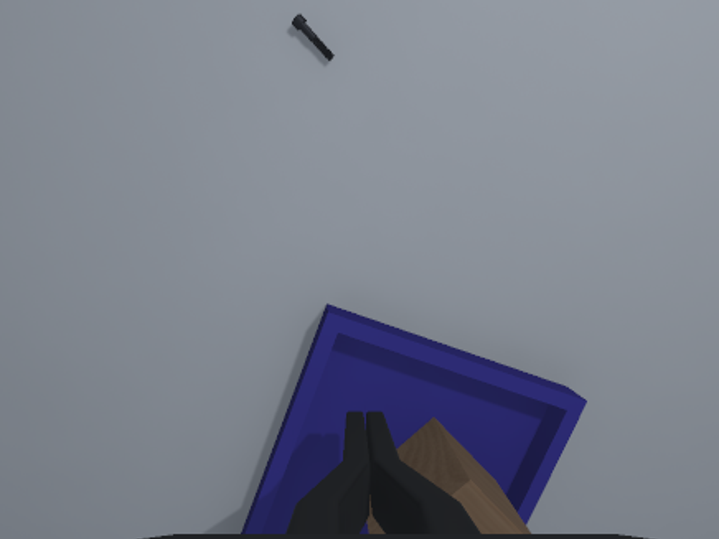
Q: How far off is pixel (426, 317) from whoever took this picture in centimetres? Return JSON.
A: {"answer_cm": 17.7}
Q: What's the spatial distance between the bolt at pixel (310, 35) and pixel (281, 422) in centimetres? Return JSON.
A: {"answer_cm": 15.3}
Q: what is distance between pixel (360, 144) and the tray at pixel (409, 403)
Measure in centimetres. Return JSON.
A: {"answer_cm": 10.8}
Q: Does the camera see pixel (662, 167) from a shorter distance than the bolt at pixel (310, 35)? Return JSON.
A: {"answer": false}
